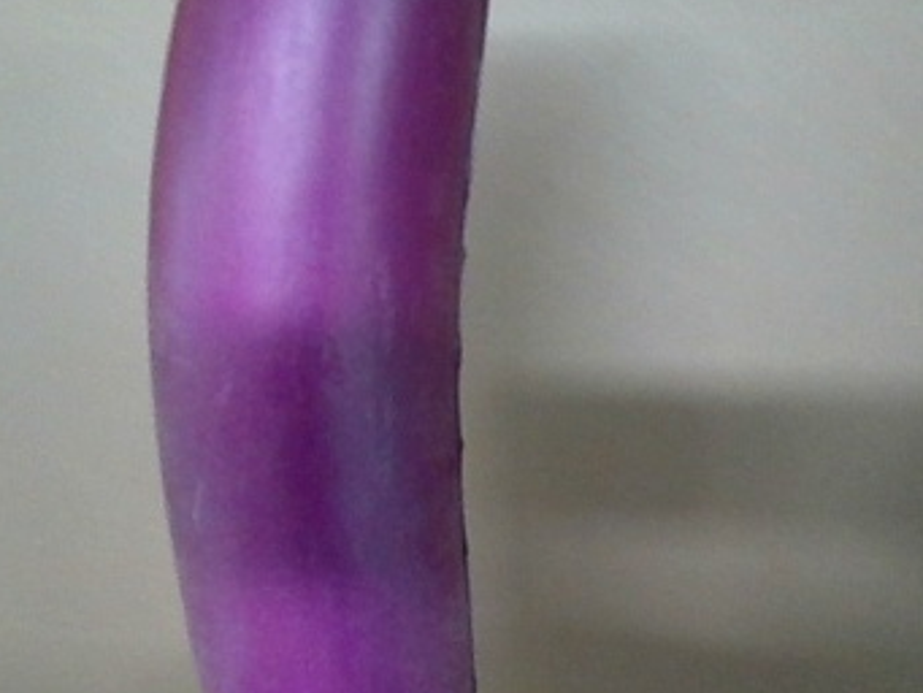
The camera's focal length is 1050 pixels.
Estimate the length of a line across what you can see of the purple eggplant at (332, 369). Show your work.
Real span ≈ 3.5 cm
Endpoints: (152, 365), (455, 373)
Apparent span = √((455 − 152)² + (373 − 365)²) = 303 px
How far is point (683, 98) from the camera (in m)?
0.236
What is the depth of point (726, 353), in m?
0.241
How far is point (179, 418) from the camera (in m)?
0.120
